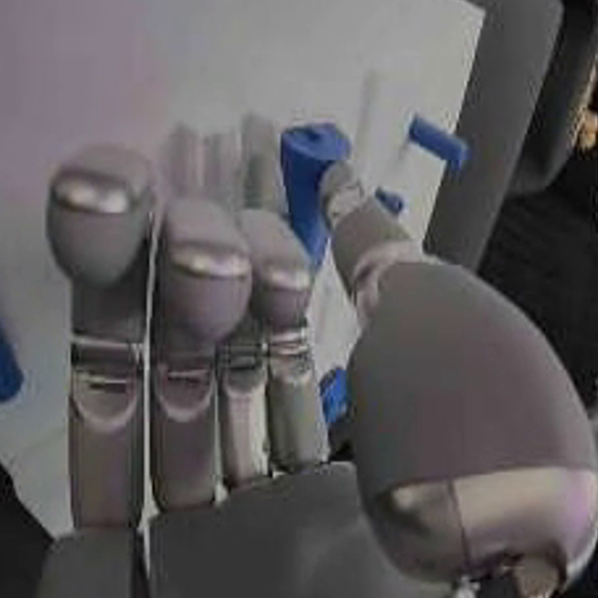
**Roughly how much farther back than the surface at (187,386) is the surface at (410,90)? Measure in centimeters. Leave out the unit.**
12.4

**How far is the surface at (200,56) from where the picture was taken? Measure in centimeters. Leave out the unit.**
11.6

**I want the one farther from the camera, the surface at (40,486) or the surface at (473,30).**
surface at (473,30)

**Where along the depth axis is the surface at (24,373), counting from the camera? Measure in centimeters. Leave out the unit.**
12.4

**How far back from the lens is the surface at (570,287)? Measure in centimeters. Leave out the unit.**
154.8

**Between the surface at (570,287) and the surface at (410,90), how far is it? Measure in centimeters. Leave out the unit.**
192.4

